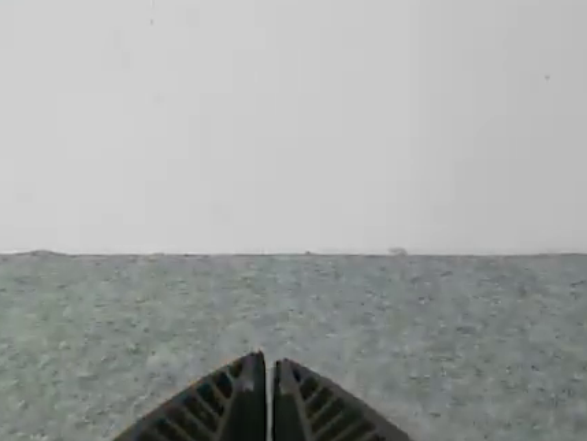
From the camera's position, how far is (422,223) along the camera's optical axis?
0.44 metres

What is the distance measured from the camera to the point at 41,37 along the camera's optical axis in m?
0.40

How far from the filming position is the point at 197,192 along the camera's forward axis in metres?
0.45

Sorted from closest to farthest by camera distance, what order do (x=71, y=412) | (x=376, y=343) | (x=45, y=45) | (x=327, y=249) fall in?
(x=71, y=412) → (x=376, y=343) → (x=45, y=45) → (x=327, y=249)

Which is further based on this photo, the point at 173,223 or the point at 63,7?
the point at 173,223

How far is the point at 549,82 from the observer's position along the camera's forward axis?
381 mm

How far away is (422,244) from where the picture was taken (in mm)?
450

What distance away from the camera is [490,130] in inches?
15.77

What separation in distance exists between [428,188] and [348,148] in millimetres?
63

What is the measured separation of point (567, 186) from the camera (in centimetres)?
41.5

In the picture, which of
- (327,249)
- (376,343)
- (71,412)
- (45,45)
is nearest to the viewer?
(71,412)

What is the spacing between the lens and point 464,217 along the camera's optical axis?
43.5 centimetres

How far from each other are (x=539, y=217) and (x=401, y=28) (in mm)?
163

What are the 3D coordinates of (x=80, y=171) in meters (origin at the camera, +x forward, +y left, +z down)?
(0.451, 0.154, -0.035)

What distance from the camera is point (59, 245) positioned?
0.49 metres

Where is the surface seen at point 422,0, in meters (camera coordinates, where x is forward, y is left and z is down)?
(0.365, -0.074, -0.127)

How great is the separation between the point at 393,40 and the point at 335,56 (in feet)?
0.12

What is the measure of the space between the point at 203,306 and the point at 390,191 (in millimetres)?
150

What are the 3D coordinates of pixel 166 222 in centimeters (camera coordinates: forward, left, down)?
(46.2, 9.5, 0.2)

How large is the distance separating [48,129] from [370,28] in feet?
0.76

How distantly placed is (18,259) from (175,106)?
7.23 inches

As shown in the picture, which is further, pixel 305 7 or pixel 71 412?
pixel 305 7
